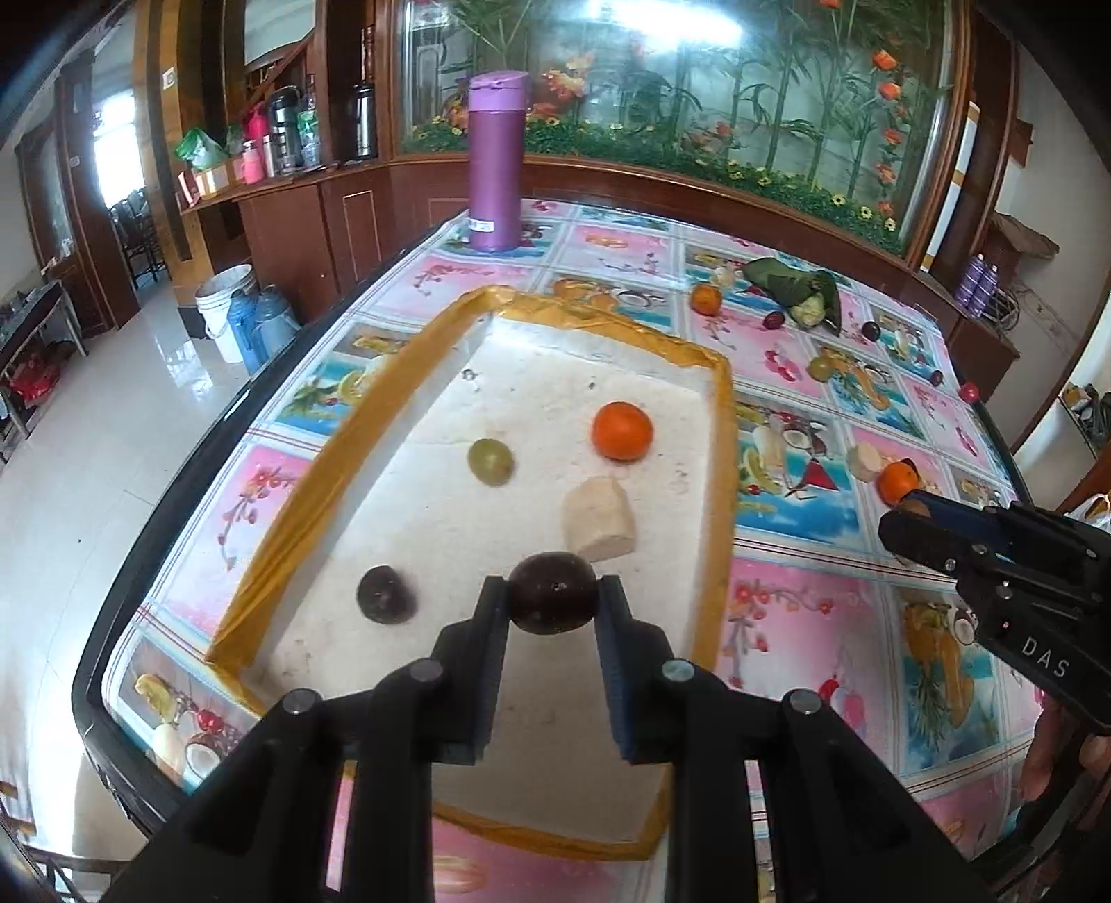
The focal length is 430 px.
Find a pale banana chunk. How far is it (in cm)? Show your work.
Pixel: (599, 519)
Endpoints: (589, 479), (605, 560)
Apparent span = √((605 - 589)² + (560 - 479)²) = 83 px
Actual span ≈ 4.0 cm
Depth = focal length × actual span / apparent span = 430 × 4.0 / 83 = 20.7 cm
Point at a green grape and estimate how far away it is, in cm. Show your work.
Pixel: (490, 460)
Endpoints: (473, 443), (510, 480)
Apparent span = √((510 - 473)² + (480 - 443)²) = 52 px
Actual span ≈ 2.8 cm
Depth = focal length × actual span / apparent span = 430 × 2.8 / 52 = 23.2 cm
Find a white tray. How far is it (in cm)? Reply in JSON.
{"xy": [389, 390], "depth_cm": 22.0}
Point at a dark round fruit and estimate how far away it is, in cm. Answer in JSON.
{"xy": [554, 592], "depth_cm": 10.9}
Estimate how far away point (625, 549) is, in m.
0.20
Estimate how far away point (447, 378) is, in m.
0.27
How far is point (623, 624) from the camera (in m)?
0.09
